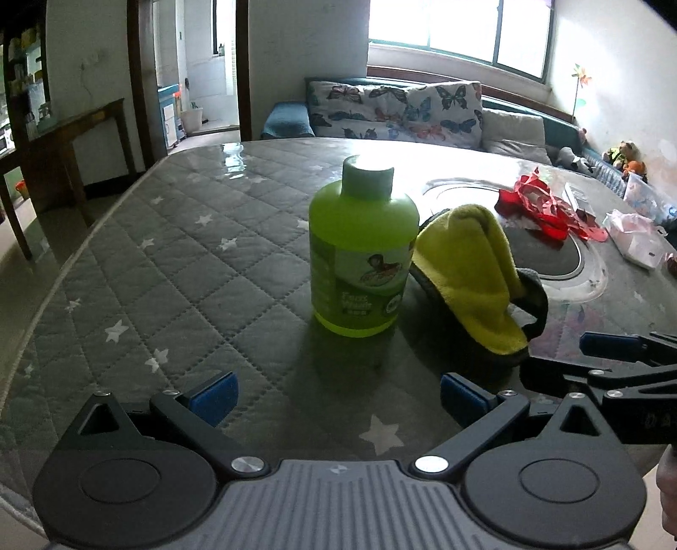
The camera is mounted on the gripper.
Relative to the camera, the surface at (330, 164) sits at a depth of 472 millimetres.
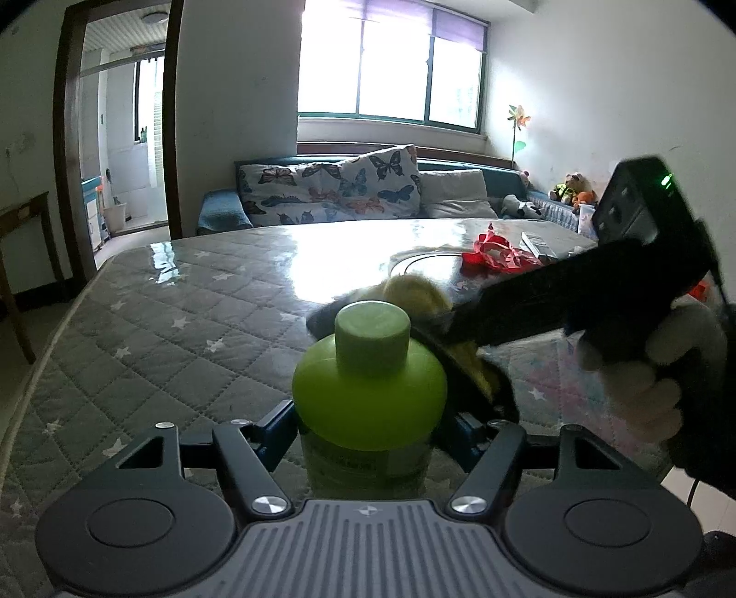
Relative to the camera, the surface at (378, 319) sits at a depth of 116 millimetres.
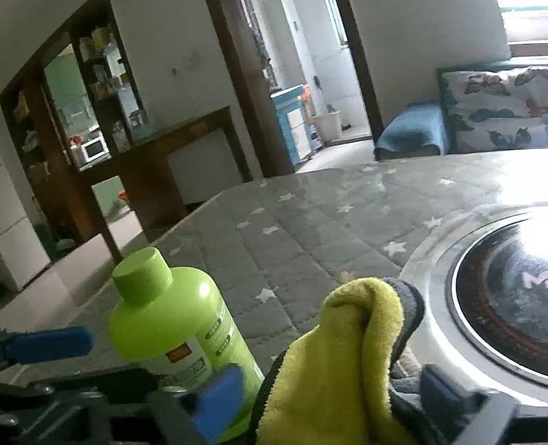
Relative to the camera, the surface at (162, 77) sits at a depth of 2508 millimetres.
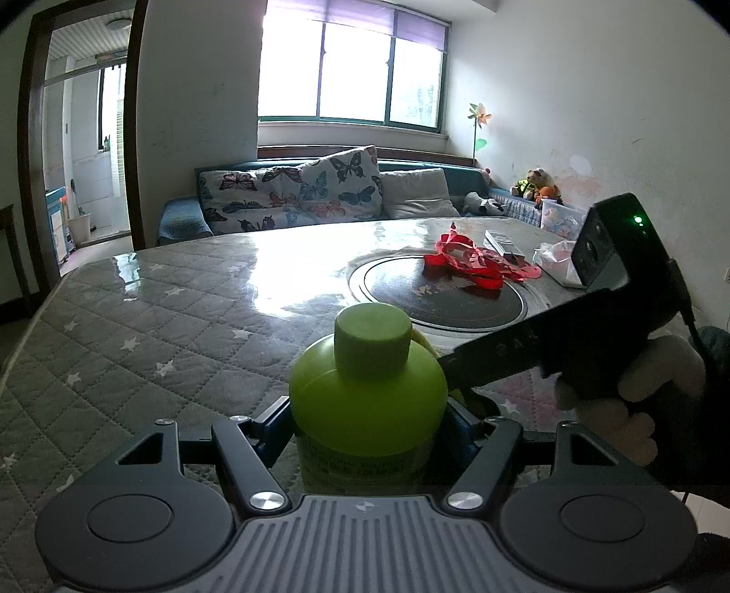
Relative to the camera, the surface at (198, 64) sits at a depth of 1369 millimetres.
